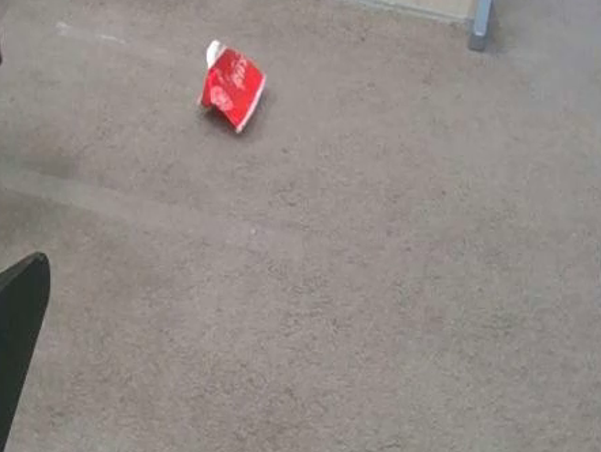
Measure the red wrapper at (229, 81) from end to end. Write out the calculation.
True span ~ 9.2 cm
Endpoints: (213, 106), (245, 58)
Apparent span = sqrt((245 - 213)**2 + (106 - 58)**2) = 58 px
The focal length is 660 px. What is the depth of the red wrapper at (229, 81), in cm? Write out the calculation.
Depth = focal length * true span / apparent span = 660 * 9.2 / 58 = 104.7 cm
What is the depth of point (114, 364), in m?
0.62
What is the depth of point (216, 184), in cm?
89.3
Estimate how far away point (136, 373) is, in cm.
61.5
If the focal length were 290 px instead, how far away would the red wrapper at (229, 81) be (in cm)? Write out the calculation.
Depth = focal length * true span / apparent span = 290 * 9.2 / 58 = 46.0 cm
